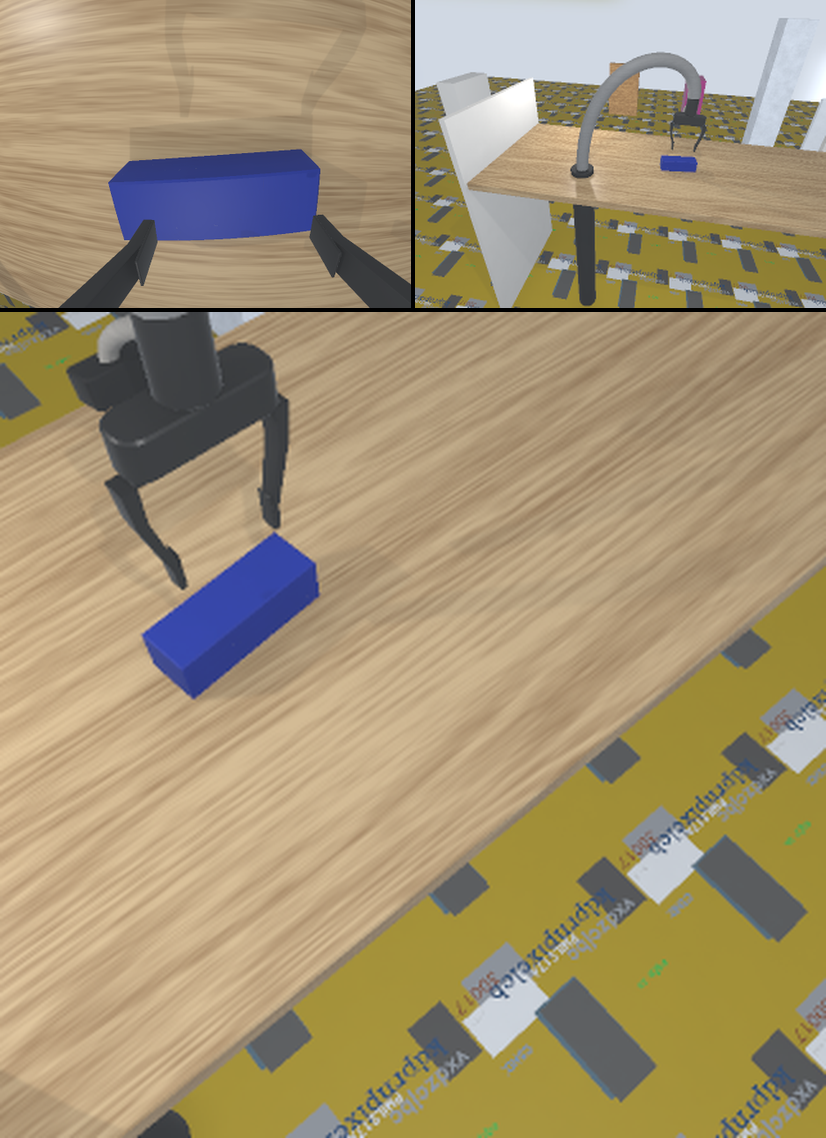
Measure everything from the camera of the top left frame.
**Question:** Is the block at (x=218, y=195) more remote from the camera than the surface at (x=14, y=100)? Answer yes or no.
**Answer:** no

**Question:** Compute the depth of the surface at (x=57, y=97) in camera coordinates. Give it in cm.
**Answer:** The estimated depth of the surface at (x=57, y=97) from the camera is 19.0 cm.

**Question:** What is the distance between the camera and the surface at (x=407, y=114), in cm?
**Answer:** The depth of the surface at (x=407, y=114) is 17.4 cm.

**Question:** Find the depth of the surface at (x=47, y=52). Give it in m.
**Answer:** The surface at (x=47, y=52) has a depth from the camera of 0.178 m.

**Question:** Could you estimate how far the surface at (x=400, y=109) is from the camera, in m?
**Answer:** From the lens, the surface at (x=400, y=109) is about 0.173 m away.

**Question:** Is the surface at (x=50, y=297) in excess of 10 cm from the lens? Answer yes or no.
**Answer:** yes

